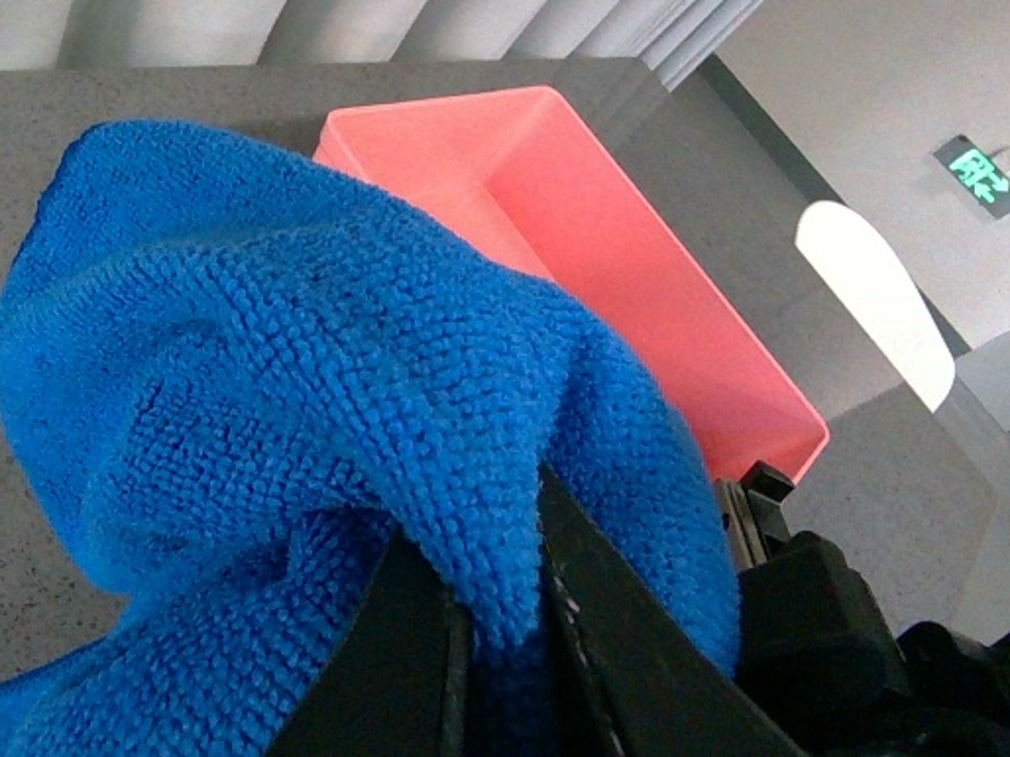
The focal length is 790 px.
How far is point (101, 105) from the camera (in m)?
0.51
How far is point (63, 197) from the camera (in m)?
0.14
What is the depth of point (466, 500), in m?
0.07
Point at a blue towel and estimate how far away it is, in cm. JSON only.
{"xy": [262, 368], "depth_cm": 8.6}
